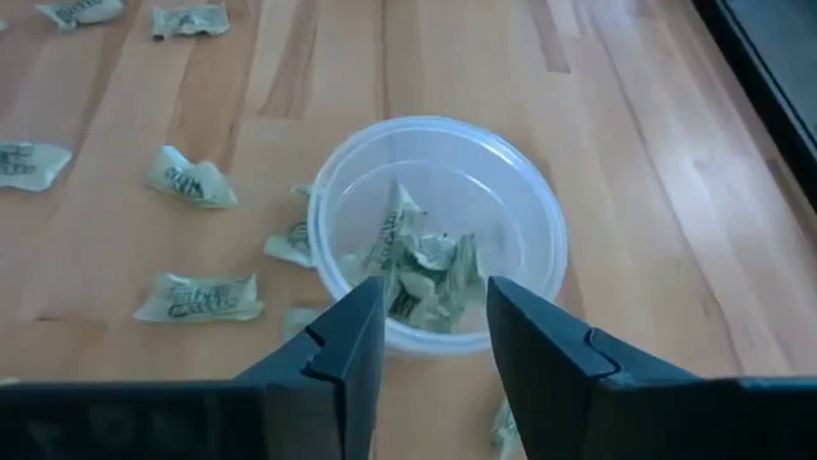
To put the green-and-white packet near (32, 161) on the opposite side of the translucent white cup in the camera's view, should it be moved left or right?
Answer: Right.
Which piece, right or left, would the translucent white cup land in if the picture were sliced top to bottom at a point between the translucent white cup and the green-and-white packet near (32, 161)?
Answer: Right.
